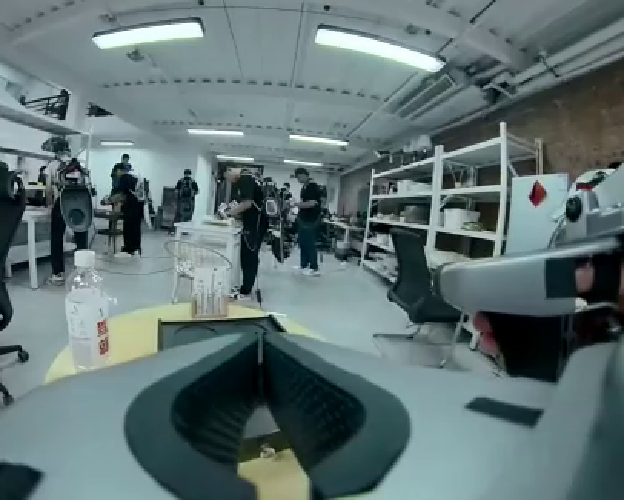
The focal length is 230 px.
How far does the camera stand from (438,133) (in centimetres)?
350.6

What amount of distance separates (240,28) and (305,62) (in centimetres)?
93.1

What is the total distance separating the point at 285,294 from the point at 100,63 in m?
4.181

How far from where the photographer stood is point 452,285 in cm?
12.8

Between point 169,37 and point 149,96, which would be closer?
point 169,37

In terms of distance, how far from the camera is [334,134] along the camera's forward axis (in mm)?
4582

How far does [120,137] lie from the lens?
3471 mm

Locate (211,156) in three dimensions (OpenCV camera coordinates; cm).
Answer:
(-207.9, -197.7, 428.9)

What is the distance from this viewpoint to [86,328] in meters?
0.228

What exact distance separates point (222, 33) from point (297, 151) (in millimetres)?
2935

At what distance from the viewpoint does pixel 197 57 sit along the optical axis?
2.107 meters

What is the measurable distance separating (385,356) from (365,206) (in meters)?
3.501

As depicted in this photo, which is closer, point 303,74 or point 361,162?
point 303,74

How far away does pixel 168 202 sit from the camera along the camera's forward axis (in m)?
4.036

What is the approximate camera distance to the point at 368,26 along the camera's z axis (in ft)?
5.533

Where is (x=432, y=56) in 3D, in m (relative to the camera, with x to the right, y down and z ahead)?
(1.181, -1.663, 1.619)

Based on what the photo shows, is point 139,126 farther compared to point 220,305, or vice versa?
point 139,126

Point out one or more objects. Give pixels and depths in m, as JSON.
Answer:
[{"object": "box", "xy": [217, 325], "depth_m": 0.435}]
